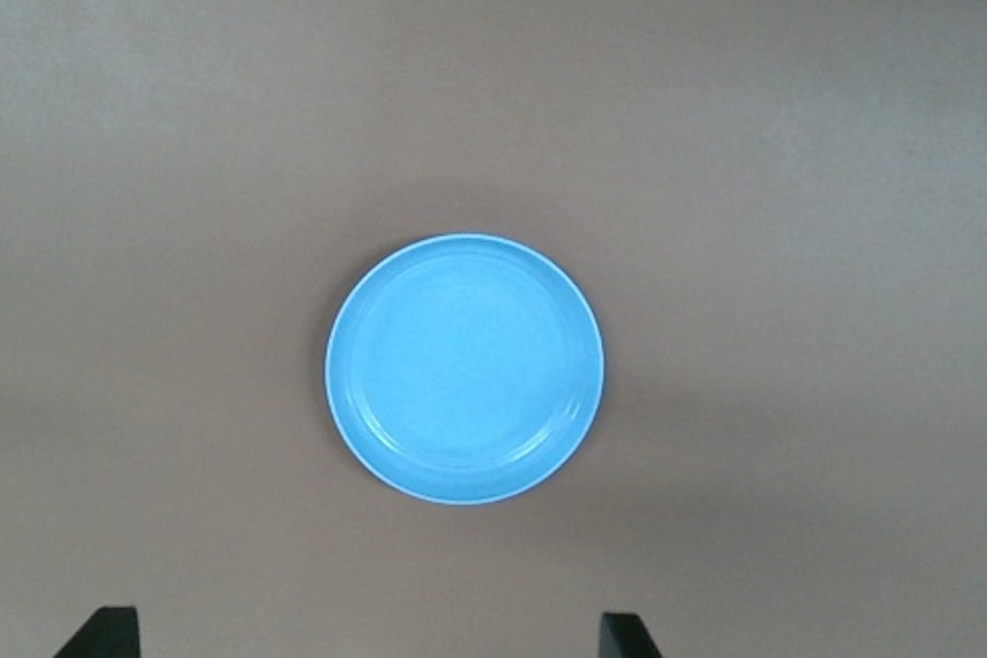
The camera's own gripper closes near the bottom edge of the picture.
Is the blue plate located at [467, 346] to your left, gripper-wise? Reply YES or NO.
NO
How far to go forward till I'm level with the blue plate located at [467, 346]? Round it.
around 41 cm
